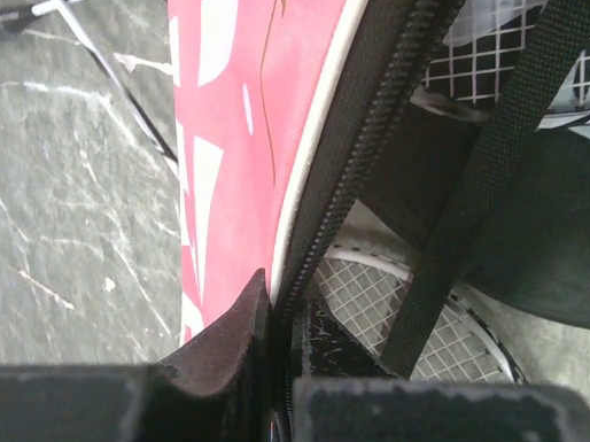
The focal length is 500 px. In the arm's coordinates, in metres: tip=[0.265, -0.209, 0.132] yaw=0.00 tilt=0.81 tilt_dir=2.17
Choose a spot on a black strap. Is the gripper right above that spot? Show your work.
Black strap: at (563, 20)
Where the gripper would land: (406, 214)
Offset right in the picture ≈ 0.058 m
Offset up in the picture ≈ 0.082 m
Picture right, in the arm's axes = (cos(yaw), sin(yaw)) = (cos(0.00), sin(0.00)) = (1.000, 0.000)
Picture up, in the arm's axes = (-sin(yaw), cos(yaw)) = (0.000, 1.000)
Move = offset right · picture right + offset up · picture up = 0.058 · (1.000, 0.000) + 0.082 · (0.000, 1.000) = (0.058, 0.082) m
New position = tip + move = (0.265, -0.209) + (0.058, 0.082) = (0.323, -0.127) m
Distance to move = √(0.058² + 0.082²) = 0.100 m
Lined up (within 0.02 m)? 0.100 ≥ 0.02, so no
